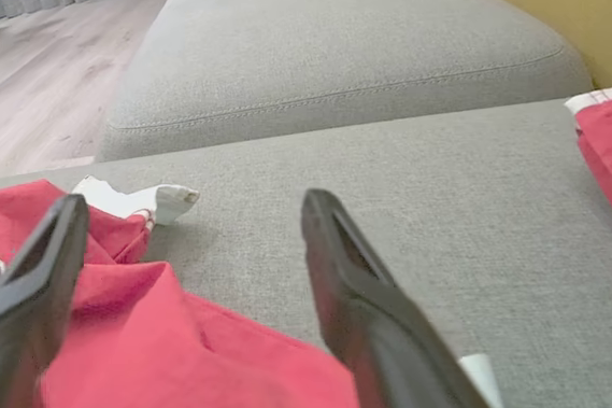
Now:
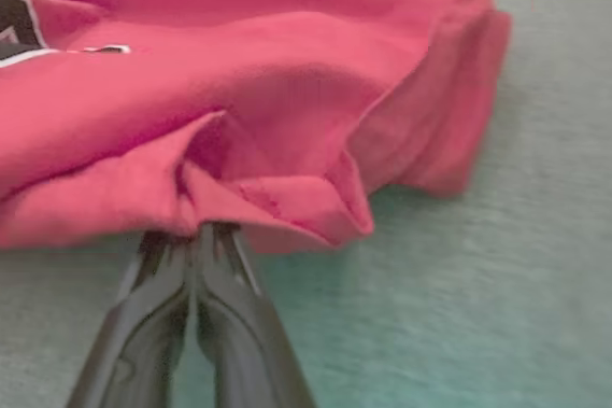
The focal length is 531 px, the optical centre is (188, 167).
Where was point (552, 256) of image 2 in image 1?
hidden
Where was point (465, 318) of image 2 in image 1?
[297, 296]
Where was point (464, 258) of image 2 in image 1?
[298, 271]
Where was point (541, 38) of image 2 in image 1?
[352, 152]
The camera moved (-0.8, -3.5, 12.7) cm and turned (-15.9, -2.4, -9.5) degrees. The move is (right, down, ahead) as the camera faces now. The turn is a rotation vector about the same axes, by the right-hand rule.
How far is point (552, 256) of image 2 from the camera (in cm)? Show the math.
Same point in image 1: hidden, so can't triangulate
Depth: about 12.9 cm
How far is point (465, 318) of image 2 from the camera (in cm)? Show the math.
Same point in image 1: (297, 296)
Lens distortion: small
Without the rotation = (297, 296) rotated by (15.9, 2.4, 9.5) degrees = (306, 165)
Disparity in x = 306 - 465 = -159 px
Pixels from centre = 306 - 188 = 118 px
Depth = (focal length * move right - pixels from centre * move ahead) / disparity = (531 * (-0.8) - 118 * 12.7) / (-159) = (-424.8 - 1498.6) / (-159) = -1923.4 / (-159) = 12.1 cm
